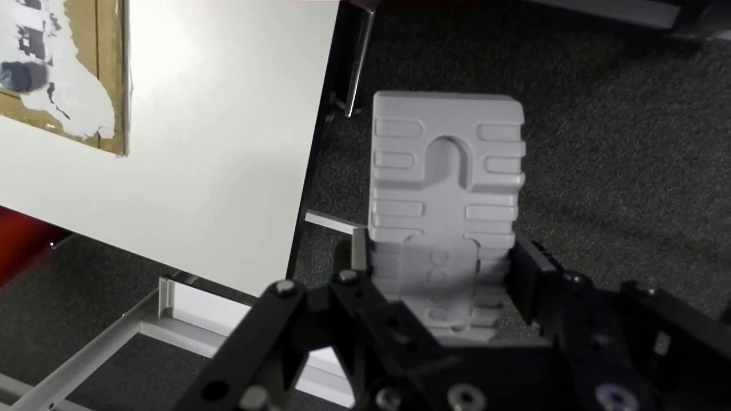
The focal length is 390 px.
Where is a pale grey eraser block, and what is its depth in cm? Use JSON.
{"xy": [445, 212], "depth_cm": 14.7}
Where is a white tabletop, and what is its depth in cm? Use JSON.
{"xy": [229, 142], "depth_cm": 37.7}
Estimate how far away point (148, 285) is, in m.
1.520
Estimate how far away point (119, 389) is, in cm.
179.4
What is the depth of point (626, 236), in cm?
104.9
